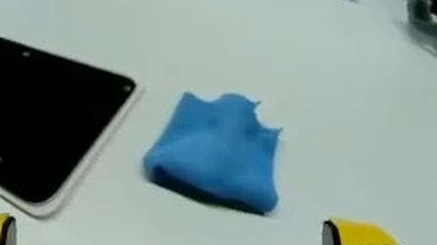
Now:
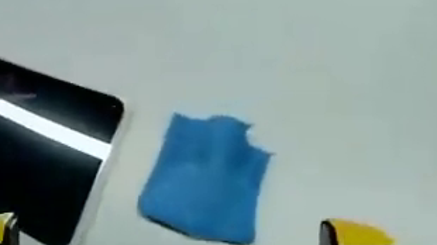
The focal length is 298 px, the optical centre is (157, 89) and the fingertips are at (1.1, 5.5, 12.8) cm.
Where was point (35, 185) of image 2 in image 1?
[27, 138]
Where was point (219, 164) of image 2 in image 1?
[231, 129]
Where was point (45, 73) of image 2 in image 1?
[58, 55]
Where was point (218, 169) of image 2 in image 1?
[231, 133]
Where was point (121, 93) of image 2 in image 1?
[134, 76]
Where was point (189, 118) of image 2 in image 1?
[198, 99]
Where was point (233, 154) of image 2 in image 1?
[244, 123]
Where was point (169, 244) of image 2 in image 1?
[177, 206]
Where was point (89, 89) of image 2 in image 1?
[102, 70]
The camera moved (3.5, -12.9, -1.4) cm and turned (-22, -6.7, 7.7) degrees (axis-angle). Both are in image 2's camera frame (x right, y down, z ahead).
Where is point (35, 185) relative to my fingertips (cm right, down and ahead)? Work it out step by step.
In image 1: (27, 138)
Lens distortion: noticeable, but triangulation still works here
Without the rotation = (27, 138) rotated by (22, 6.7, -7.7) degrees = (66, 37)
Shift in y = 37 - 185 = -148 px
Pixels from centre = 37 - 89 = -52 px
Depth = (focal length * move down - pixels from centre * move ahead) / shift = (298 * (-12.9) - (-52) * (-1.4)) / (-148) = (-3844.2 - 72.8) / (-148) = -3917 / (-148) = 26.5 cm
Right of the camera: about -12.0 cm
Down from the camera: about 9.4 cm
Offset = (right, down, depth) - fingertips = (-12.0, 9.4, 26.5) - (1.1, 5.5, 12.8) = (-13.1, 3.9, 13.7) cm
Between the fingers? no
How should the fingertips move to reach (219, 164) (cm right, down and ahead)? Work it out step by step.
In image 1: (231, 129)
Lens distortion: small
Without the rotation = (231, 129) rotated by (22, 6.7, -7.7) degrees = (269, -1)
Shift in y = -1 - 164 = -165 px
Pixels from centre = -1 - 89 = -90 px
Depth = (focal length * move down - pixels from centre * move ahead) / shift = (298 * (-12.9) - (-90) * (-1.4)) / (-165) = (-3844.2 - 126) / (-165) = -3970.2 / (-165) = 24.1 cm
Right of the camera: about 5.1 cm
Down from the camera: about 6.3 cm
Offset = (right, down, depth) - fingertips = (5.1, 6.3, 24.1) - (1.1, 5.5, 12.8) = (4.0, 0.8, 11.3) cm
Between the fingers? no
